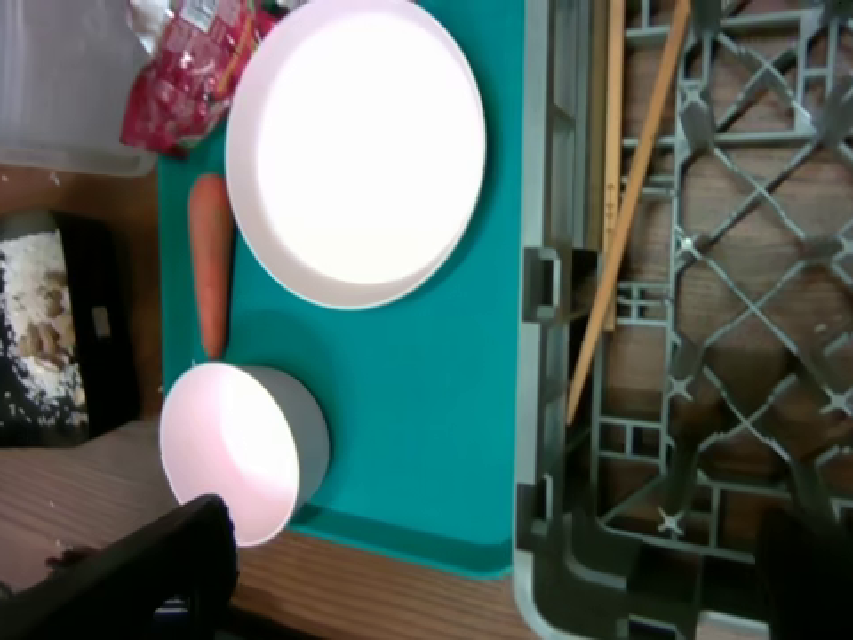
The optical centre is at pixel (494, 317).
Give the red wrapper's location relative to the fingertip point as (x, y, z) in mm; axes follow the camera with x right, y down, z forward.
Answer:
(-209, -194, 293)
